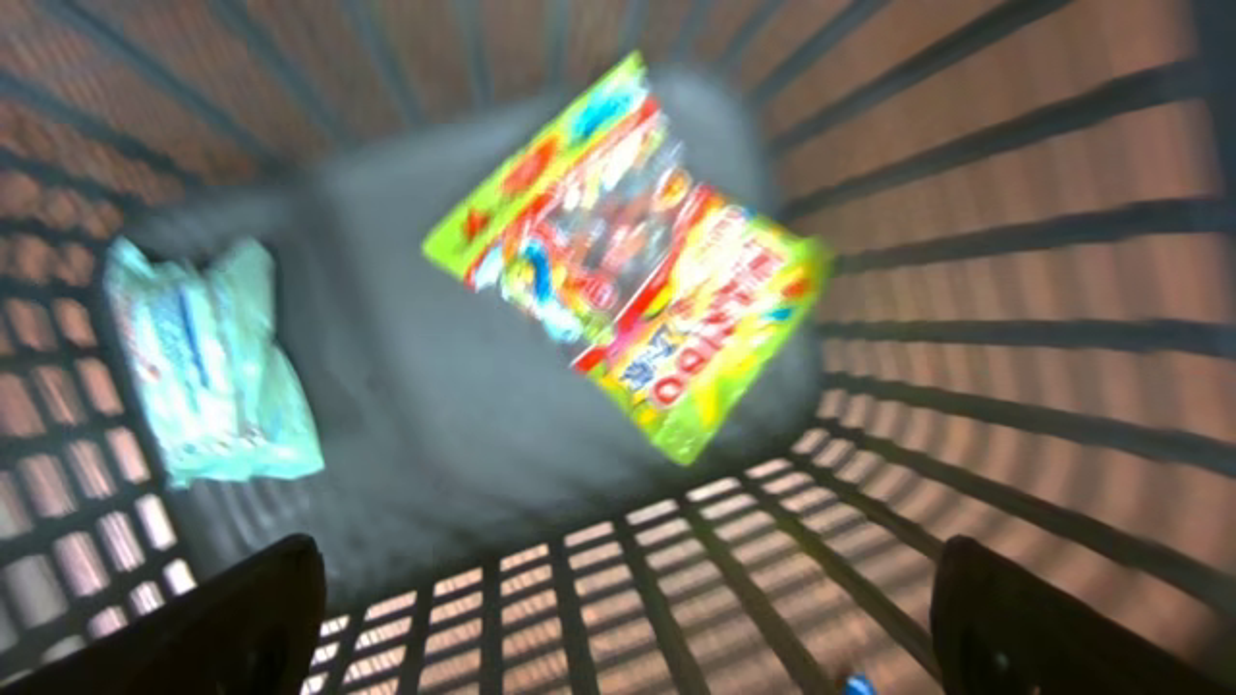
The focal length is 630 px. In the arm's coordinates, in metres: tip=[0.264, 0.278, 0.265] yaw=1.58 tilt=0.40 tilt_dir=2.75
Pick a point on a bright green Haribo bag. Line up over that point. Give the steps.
Bright green Haribo bag: pixel (667, 286)
Going straight down, the gripper lands at: (541, 368)
Gap right in the picture ~ 0.070 m
Gap up in the picture ~ 0.046 m
Picture right, in the arm's axes = (cos(yaw), sin(yaw)) = (cos(1.58), sin(1.58)) = (-0.009, 1.000)
Picture up, in the arm's axes = (-sin(yaw), cos(yaw)) = (-1.000, -0.009)
Move = gap right * picture right + gap up * picture up = 0.070 * (-0.009, 1.000) + 0.046 * (-1.000, -0.009) = (-0.047, 0.070) m
New position = tip + move = (0.264, 0.278) + (-0.047, 0.070) = (0.217, 0.348) m
Distance to move = sqrt((-0.047)**2 + 0.070**2) = 0.084 m
Lined up already (within 0.02 m)? 0.084 >= 0.02, so no
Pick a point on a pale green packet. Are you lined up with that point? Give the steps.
Pale green packet: pixel (221, 394)
Going straight down, the gripper lands at: (541, 368)
Gap right in the picture ~ -0.150 m
Gap up in the picture ~ -0.007 m
Picture right, in the arm's axes = (cos(yaw), sin(yaw)) = (cos(1.58), sin(1.58)) = (-0.009, 1.000)
Picture up, in the arm's axes = (-sin(yaw), cos(yaw)) = (-1.000, -0.009)
Move = gap right * picture right + gap up * picture up = -0.150 * (-0.009, 1.000) + (-0.007) * (-1.000, -0.009) = (0.008, -0.150) m
New position = tip + move = (0.264, 0.278) + (0.008, -0.150) = (0.272, 0.128) m
Distance to move = sqrt(0.008**2 + (-0.150)**2) = 0.150 m
Lined up (within 0.02 m)? 0.150 >= 0.02, so no
